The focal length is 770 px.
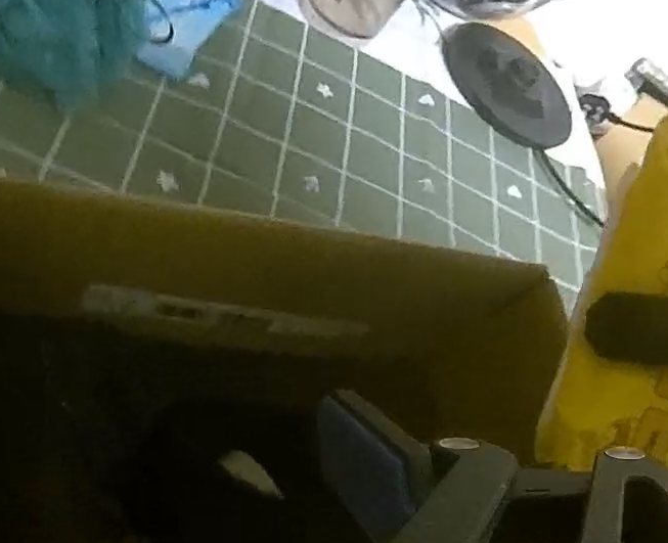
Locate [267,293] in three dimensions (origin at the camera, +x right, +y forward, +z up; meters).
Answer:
(-0.026, 0.301, -0.009)

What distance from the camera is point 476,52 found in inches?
27.76

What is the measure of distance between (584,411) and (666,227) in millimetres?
57

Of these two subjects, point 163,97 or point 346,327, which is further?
point 163,97

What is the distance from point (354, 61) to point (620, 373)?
46.4 centimetres

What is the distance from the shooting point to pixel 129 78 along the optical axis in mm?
486

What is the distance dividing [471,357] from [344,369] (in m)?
0.06

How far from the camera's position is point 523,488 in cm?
10.2

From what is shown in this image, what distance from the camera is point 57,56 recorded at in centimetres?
39.7

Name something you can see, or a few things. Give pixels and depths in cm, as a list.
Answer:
- teal puff (49, 7): 37.4 cm
- open box (448, 263): 31.2 cm

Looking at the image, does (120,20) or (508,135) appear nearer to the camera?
(120,20)

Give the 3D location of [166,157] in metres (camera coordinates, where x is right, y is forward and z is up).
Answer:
(-0.105, 0.469, 0.072)

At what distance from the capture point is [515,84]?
0.70m

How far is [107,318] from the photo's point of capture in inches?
11.63

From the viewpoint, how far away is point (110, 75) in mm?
474

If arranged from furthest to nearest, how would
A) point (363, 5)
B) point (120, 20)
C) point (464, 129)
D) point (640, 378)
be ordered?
point (464, 129) > point (363, 5) > point (120, 20) > point (640, 378)

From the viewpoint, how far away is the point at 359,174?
0.55 m

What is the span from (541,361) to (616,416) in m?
0.12
